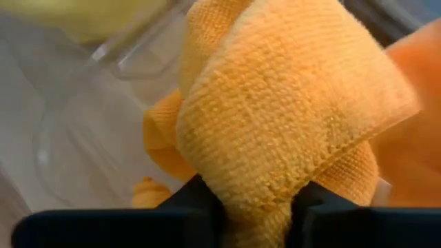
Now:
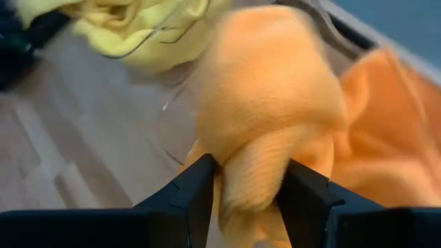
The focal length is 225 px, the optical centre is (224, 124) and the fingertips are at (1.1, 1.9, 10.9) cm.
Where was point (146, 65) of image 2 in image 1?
[57, 21]
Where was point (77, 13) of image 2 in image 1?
out of view
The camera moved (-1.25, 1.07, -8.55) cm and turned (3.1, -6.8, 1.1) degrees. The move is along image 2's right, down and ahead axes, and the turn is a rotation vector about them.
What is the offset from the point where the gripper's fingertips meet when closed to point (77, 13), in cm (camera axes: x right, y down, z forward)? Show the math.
In image 1: out of view, so can't triangulate
Estimated depth ≈ 24.5 cm
Right of the camera ≈ -16.3 cm
Down from the camera ≈ -12.3 cm
From the fingertips = (right, down, depth) − fingertips = (-16.3, -12.3, 24.5) − (1.1, 1.9, 10.9) = (-17.4, -14.2, 13.6) cm
Would closing now pinch that exact spot? no
